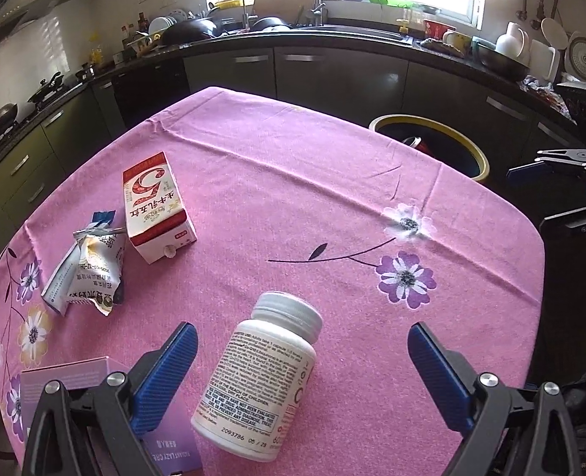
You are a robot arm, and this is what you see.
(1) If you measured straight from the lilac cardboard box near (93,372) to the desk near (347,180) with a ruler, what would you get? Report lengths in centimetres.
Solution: around 24.9 cm
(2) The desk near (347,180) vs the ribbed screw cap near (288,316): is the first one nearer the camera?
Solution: no
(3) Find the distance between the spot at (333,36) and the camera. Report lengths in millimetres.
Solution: around 556 mm
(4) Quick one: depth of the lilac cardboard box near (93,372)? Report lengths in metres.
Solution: around 0.071 m
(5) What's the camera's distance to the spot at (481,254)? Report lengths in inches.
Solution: around 7.4 in
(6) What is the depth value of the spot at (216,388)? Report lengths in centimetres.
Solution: around 9.8 cm
